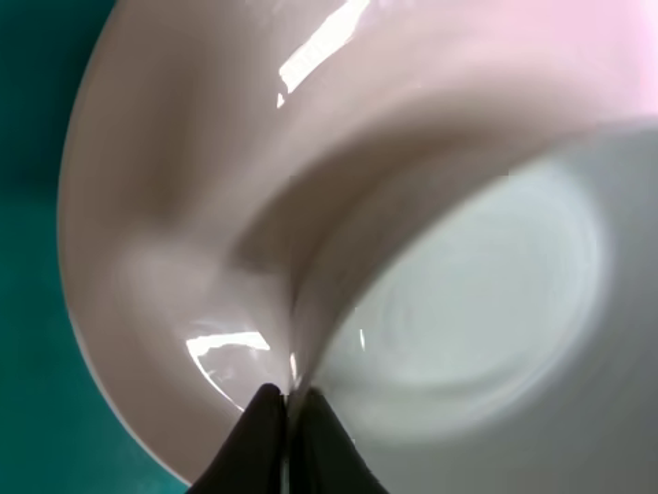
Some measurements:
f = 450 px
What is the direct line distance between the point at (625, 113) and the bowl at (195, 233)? approx 0.117 m
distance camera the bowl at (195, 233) Around 0.106 m.
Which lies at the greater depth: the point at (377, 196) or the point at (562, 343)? My answer is the point at (562, 343).
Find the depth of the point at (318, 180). Looks like 0.110 m.
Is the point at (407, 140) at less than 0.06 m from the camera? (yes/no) No.
